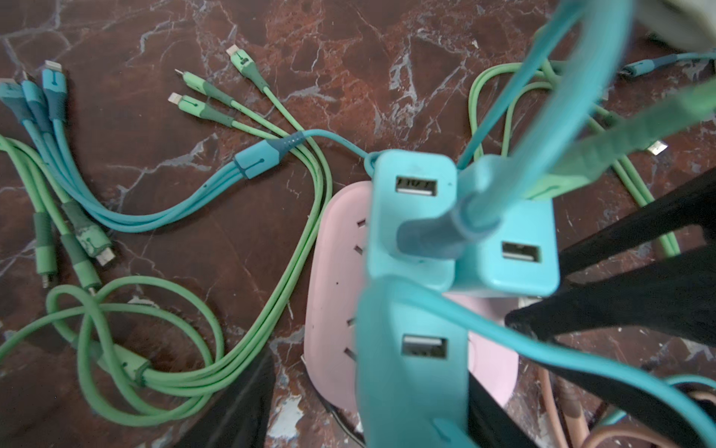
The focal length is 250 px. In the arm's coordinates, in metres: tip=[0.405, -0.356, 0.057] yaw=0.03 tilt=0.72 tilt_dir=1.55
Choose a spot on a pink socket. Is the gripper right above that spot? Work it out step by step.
Pink socket: at (340, 290)
Where the gripper would land: (353, 362)
Offset right in the picture ≈ -0.006 m
Offset up in the picture ≈ 0.026 m
Picture right, in the arm's axes = (cos(yaw), sin(yaw)) = (cos(0.03), sin(0.03)) = (1.000, 0.030)
Picture up, in the arm's axes = (-sin(yaw), cos(yaw)) = (-0.030, 1.000)
Move = offset right × picture right + offset up × picture up = -0.006 × (1.000, 0.030) + 0.026 × (-0.030, 1.000) = (-0.007, 0.026) m
Target = tip + move = (0.405, -0.356) + (-0.007, 0.026) = (0.398, -0.330) m
Distance to move = √((-0.007)² + 0.026²) = 0.027 m
Lined up (within 0.02 m)? 0.027 ≥ 0.02, so no
